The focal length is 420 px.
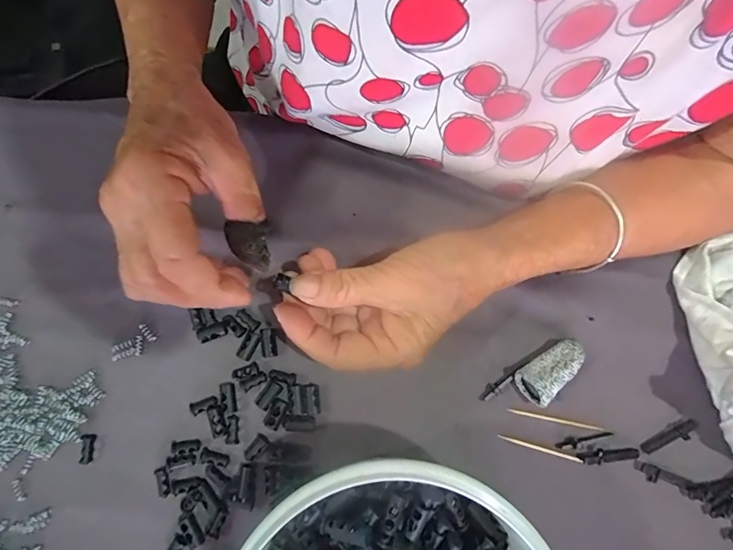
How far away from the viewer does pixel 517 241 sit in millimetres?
238

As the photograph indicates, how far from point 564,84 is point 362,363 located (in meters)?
0.170

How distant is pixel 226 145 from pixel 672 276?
301mm

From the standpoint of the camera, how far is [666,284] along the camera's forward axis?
29.0cm

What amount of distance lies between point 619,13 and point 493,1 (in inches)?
1.89

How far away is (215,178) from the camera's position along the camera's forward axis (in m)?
0.206

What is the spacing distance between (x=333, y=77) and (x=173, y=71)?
0.268 feet

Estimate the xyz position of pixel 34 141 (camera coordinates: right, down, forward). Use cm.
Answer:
(-24.9, -10.0, 31.7)

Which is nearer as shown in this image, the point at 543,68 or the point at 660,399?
the point at 543,68

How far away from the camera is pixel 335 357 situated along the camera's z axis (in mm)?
233

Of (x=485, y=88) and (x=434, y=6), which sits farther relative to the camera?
(x=485, y=88)

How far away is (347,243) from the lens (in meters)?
0.298

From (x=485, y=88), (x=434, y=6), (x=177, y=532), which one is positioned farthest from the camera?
(x=177, y=532)

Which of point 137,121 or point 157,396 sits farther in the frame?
point 157,396

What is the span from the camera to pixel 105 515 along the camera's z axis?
0.845ft

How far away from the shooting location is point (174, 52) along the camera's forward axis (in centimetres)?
21.9

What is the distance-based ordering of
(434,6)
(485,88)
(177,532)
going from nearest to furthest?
1. (434,6)
2. (485,88)
3. (177,532)

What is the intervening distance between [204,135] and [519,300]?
0.709 ft

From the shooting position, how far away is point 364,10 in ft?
0.624

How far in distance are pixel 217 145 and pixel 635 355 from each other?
28.8 centimetres

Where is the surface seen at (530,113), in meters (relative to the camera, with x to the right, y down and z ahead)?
(0.084, -0.083, 0.217)

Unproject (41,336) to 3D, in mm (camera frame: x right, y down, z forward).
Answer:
(-214, 40, 278)

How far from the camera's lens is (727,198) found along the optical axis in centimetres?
24.6
